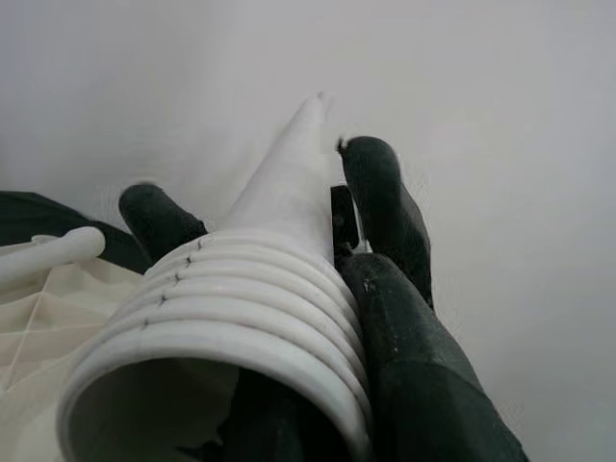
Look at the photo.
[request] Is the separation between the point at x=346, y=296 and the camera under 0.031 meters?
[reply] no
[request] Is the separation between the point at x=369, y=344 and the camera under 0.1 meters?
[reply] yes
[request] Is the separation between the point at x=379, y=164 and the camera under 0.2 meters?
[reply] yes
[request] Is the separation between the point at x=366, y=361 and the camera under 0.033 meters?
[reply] no
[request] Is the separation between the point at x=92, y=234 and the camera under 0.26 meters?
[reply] no
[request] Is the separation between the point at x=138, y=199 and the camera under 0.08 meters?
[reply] no
